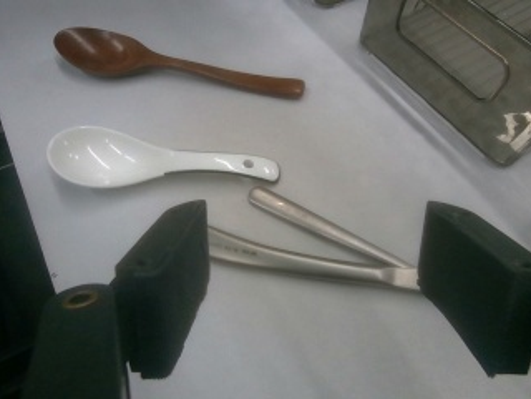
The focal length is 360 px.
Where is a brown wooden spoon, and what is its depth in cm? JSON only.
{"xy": [102, 52], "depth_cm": 25.2}
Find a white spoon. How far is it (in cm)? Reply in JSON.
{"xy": [100, 158], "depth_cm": 21.4}
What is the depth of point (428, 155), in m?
0.241
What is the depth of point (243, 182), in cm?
22.6
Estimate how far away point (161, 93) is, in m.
0.258
